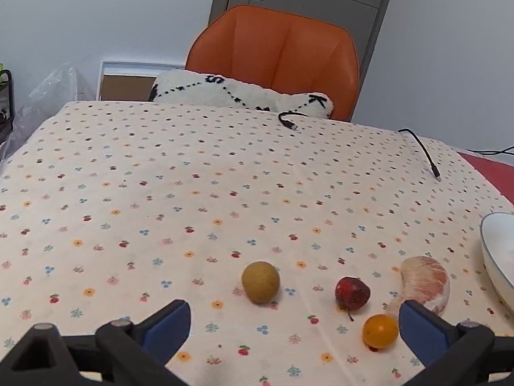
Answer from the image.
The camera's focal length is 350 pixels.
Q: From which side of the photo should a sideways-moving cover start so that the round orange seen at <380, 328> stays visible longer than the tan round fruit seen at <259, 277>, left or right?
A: left
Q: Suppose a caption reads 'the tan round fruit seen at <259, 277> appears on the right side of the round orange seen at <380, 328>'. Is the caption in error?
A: yes
